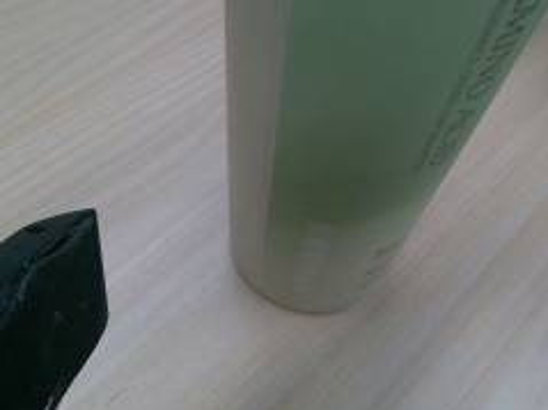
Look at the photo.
The camera is separated from point <299, 99> by 12.2 centimetres.
Point <299, 99> and point <150, 276> are 13.9 centimetres apart.
The distance from point <418, 92> to point <400, 24> is 2.0 centimetres.
Point <434, 340> has a depth from the camera of 22.2 centimetres.
